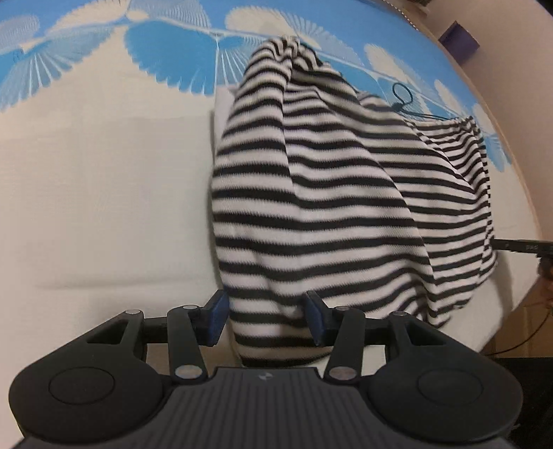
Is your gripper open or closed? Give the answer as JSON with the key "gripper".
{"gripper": "open"}
Compared with the spot at pixel [160, 64], is the black-and-white striped garment at [327, 194] closer to the camera? Yes or no?
yes
How far off is the black-and-white striped garment at [327, 194] from the spot at pixel [278, 338]?
11.5cm
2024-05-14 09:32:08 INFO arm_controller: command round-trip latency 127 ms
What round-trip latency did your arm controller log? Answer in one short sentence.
The logged round-trip latency was 127 ms.
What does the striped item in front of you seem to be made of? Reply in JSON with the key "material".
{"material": "fabric"}
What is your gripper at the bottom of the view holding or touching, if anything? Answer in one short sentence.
My gripper isn't holding anything, though its fingertips are at or just above the striped cloth.
quick q: the spot at pixel [278, 338] farther from cam than the spot at pixel [104, 347]? Yes or no?
yes
